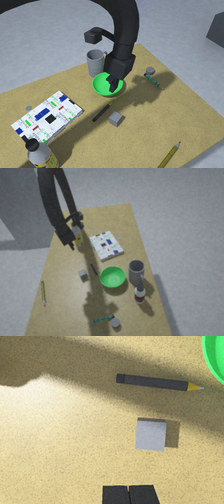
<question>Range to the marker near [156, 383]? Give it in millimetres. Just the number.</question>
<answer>313</answer>
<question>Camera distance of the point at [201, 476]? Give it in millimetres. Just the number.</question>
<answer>333</answer>
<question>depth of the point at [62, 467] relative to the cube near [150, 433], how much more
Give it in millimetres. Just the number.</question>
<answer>59</answer>
